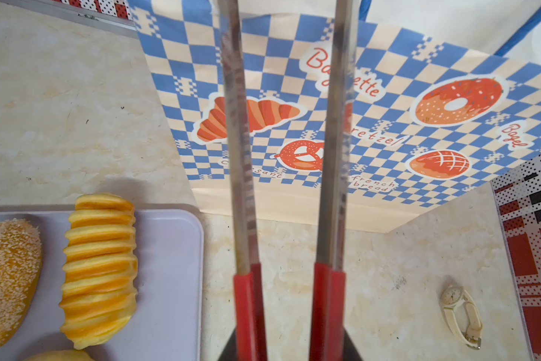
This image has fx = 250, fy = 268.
If you walked around to the far side and faced the camera, would the striped croissant seen at (97, 303) be on your right or left relative to the cream watch seen at (456, 297)? Right
If the arm picks up the striped croissant seen at (97, 303) and sets it down on the cream watch seen at (456, 297), is its sideways motion in the image rightward? Yes
If I flick the lilac tray seen at (149, 356) sideways toward whichever left-or-right border of the image is closest, does it go left or right? Left
